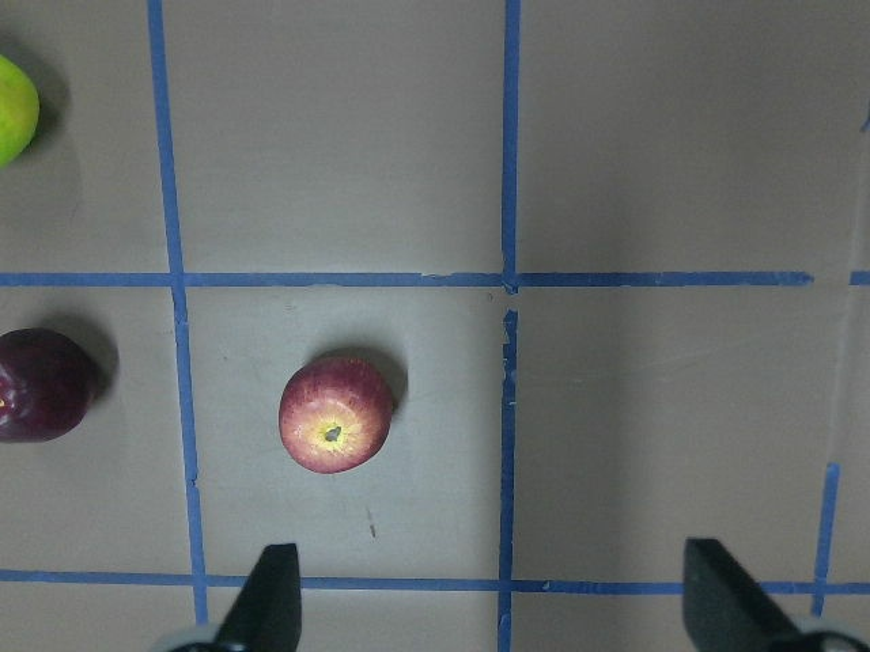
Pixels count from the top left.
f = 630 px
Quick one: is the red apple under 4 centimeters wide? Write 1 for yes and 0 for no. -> 0
